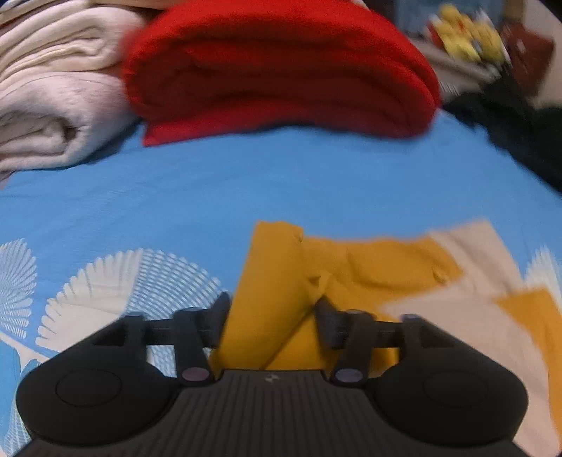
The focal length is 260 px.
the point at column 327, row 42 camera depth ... 29.3 centimetres
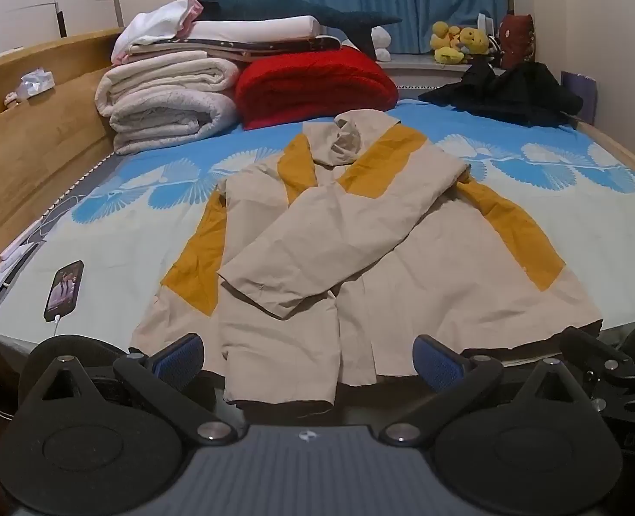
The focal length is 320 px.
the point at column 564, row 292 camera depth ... 34.2 centimetres
